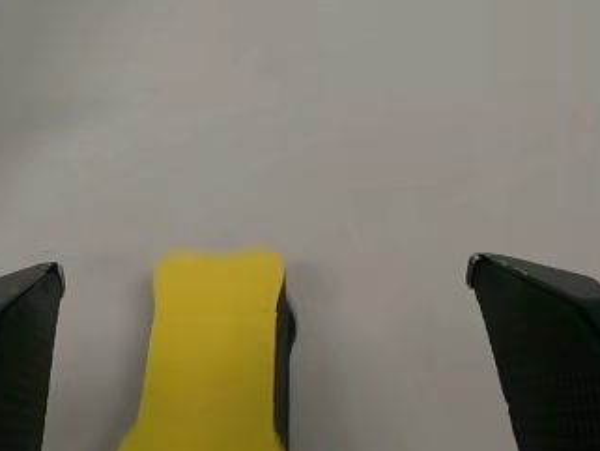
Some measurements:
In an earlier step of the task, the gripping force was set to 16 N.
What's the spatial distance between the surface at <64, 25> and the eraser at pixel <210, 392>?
approximately 190 mm

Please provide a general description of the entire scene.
A yellow object with a black side rests on a plain, pale grey surface. Two dark gripper fingers are visible at the left and right edges, and the object lies between them, nearer to the left finger.

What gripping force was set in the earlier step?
The gripping force was set to 16 N.

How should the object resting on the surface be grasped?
It should be held gently by its two opposite long sides.

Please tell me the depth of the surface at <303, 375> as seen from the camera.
approximately 186 mm

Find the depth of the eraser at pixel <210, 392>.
approximately 166 mm

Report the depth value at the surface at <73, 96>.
approximately 261 mm

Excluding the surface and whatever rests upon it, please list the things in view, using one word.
Fingers

